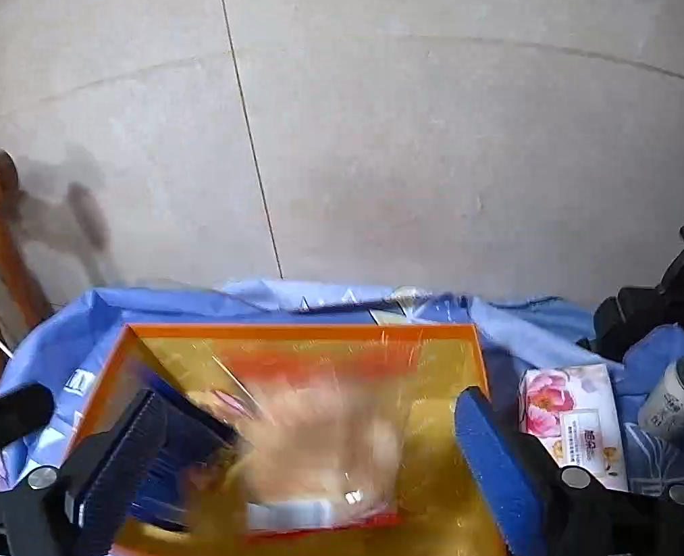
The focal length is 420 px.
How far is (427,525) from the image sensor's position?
0.32 m

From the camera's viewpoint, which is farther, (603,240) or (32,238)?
(32,238)

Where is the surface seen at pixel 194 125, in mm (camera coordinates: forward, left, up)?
(406, 157, 165)

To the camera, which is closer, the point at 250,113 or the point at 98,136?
the point at 250,113

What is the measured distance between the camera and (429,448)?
0.38 metres

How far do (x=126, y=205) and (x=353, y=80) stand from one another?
1.130 feet

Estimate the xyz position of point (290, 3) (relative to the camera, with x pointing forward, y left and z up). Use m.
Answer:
(0.309, 0.042, 0.243)

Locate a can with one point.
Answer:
[674, 395]

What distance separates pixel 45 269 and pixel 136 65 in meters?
0.48

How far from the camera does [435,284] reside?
48.7 centimetres

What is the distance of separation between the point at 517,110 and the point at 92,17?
45.0cm

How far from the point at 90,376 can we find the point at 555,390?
0.54 metres

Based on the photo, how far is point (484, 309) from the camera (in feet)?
1.55

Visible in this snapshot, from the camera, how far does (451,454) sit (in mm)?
369

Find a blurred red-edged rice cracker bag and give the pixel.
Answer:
(325,461)

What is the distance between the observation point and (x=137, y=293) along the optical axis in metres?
0.51

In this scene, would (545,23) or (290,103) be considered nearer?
(545,23)

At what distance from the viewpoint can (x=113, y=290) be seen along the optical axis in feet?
1.65

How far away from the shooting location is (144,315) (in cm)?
55.2

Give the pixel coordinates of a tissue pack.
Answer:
(572, 425)
